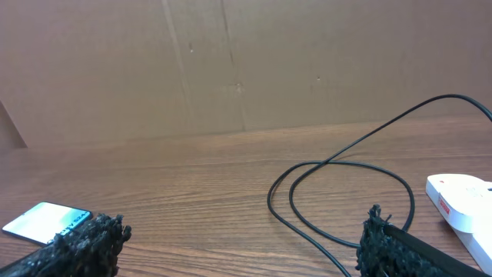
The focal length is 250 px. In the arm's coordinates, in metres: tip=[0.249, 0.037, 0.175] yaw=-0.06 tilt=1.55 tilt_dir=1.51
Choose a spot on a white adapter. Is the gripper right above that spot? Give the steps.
White adapter: at (458, 192)
Where the gripper would land: below the picture
Offset right in the picture: about 0.218 m
Offset up in the picture: about 0.154 m
Picture right, in the arm's axes = (cos(yaw), sin(yaw)) = (cos(-0.06), sin(-0.06)) = (0.998, -0.060)
Picture up, in the arm's axes = (-sin(yaw), cos(yaw)) = (0.060, 0.998)
Move = offset right * picture right + offset up * picture up = 0.218 * (0.998, -0.060) + 0.154 * (0.060, 0.998) = (0.227, 0.141) m
New position = tip + move = (0.249, 0.037) + (0.227, 0.141) = (0.476, 0.178) m
Distance to move = sqrt(0.227^2 + 0.141^2) = 0.267 m
Lined up (within 0.02 m)? 0.267 >= 0.02, so no
